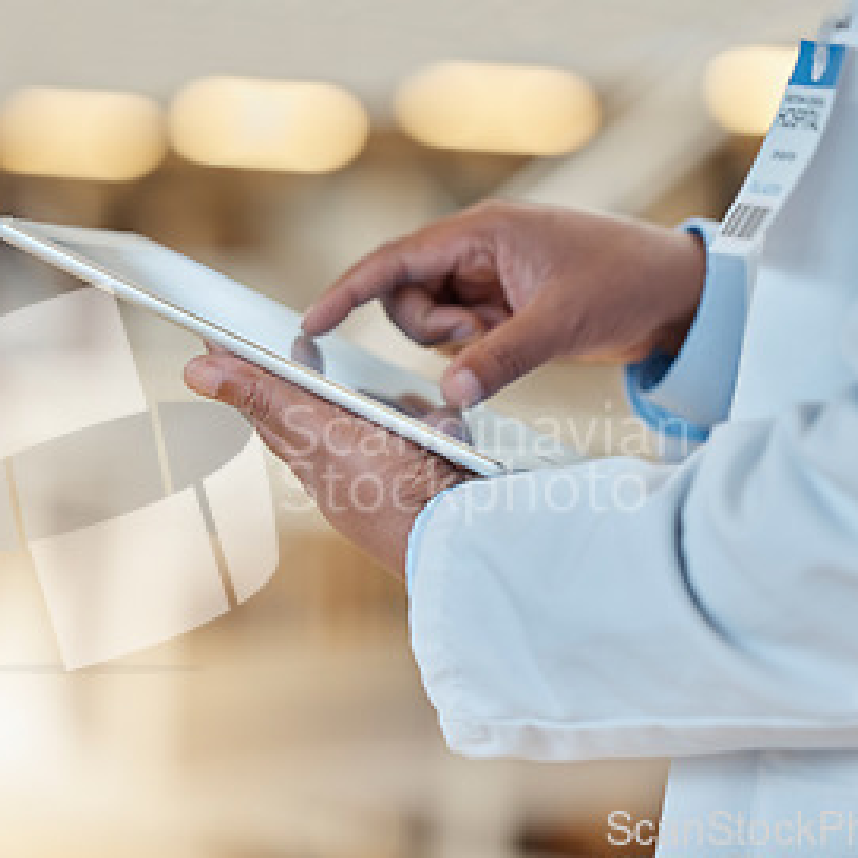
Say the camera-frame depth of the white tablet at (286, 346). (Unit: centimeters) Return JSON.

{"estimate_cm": 84.6}

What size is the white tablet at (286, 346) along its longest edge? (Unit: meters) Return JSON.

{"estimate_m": 0.235}

